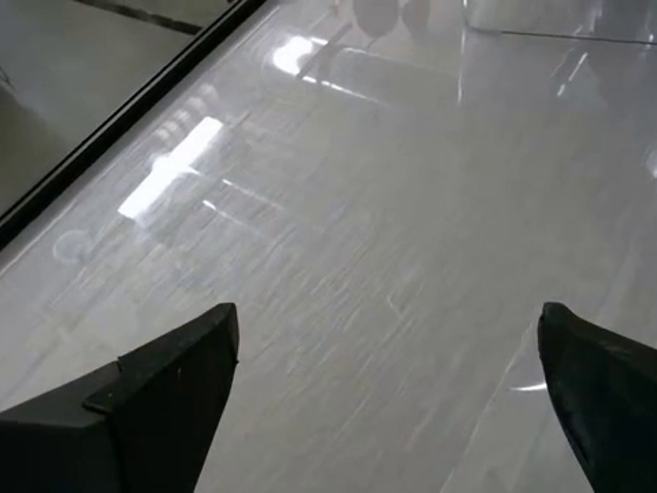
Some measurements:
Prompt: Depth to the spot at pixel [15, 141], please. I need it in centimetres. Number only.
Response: 229.3

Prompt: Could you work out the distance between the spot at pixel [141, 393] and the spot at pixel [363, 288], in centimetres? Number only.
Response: 26.3

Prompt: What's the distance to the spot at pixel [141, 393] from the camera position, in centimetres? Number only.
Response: 6.7

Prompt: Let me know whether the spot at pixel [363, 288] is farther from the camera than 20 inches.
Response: No.

